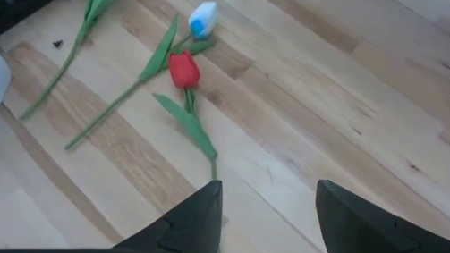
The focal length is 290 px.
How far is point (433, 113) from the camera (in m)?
0.36
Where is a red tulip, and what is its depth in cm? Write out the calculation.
Pixel: (184, 72)
Edges: (179, 54), (188, 86)
Size in pixels = √((188 − 179)² + (86 − 54)²) = 33 px
True size ≈ 4.0 cm
Distance = focal length × true size ÷ size in pixels = 290 × 4.0 ÷ 33 = 35.2 cm
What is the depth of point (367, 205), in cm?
8.3
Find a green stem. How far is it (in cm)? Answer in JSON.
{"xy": [46, 93], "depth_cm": 37.1}
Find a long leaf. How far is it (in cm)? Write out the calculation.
Pixel: (186, 120)
Edges: (164, 95), (216, 154)
Size in pixels = √((216 − 164)² + (154 − 95)²) = 79 px
True size ≈ 9.0 cm
Distance = focal length × true size ÷ size in pixels = 290 × 9.0 ÷ 79 = 33.0 cm
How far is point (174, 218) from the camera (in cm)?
7.3
